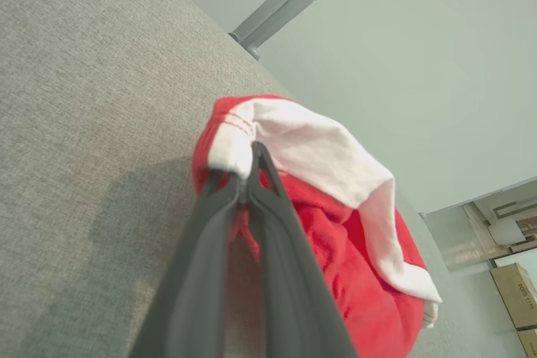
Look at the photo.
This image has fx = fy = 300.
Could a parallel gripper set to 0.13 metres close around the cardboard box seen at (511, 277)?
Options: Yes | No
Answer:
No
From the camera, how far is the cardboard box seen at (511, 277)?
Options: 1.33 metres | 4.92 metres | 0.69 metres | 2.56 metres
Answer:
2.56 metres
